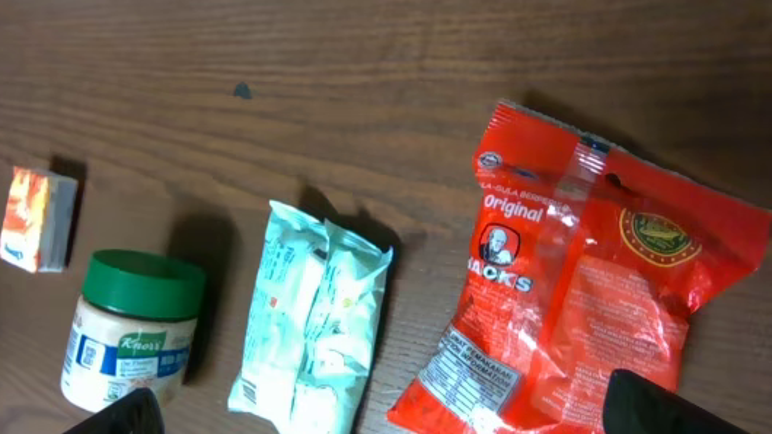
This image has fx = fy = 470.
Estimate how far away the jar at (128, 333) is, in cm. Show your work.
Actual size: about 6.4 cm
Opposite edges: (73, 321), (190, 348)
Apparent size = sqrt((190 - 73)^2 + (348 - 321)^2) = 120 px
Distance = focal length * actual size / apparent size = 470 * 6.4 / 120 = 25.1 cm
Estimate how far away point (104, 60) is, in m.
0.367
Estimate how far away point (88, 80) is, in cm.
37.5
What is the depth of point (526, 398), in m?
0.184
